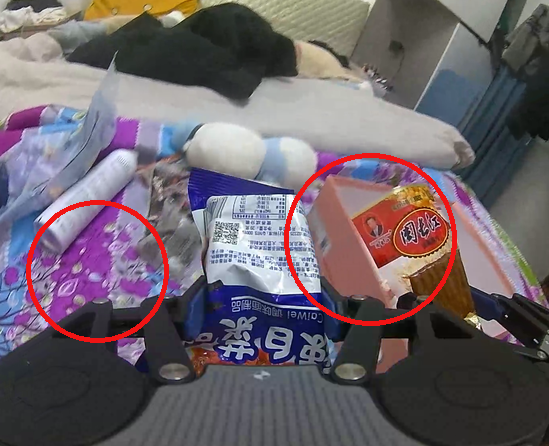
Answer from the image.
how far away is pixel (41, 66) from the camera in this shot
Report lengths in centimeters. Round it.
48 centimeters
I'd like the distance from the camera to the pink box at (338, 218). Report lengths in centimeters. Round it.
41 centimeters
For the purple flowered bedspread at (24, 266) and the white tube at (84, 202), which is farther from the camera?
The white tube
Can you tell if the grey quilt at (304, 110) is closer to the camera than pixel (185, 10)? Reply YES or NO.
YES
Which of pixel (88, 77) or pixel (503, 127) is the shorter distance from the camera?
Pixel (88, 77)
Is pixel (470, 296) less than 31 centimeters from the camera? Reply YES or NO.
YES
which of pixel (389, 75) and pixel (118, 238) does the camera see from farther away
Pixel (389, 75)
